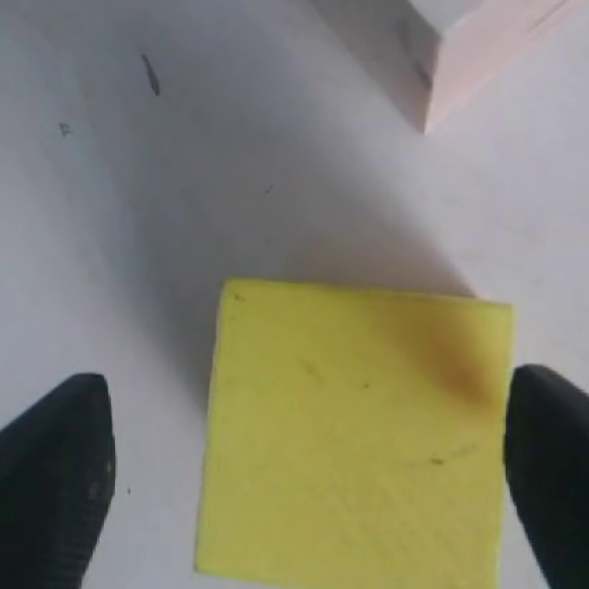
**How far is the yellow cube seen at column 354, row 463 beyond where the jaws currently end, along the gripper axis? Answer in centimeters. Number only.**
0.9

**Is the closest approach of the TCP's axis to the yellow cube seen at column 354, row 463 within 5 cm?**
yes

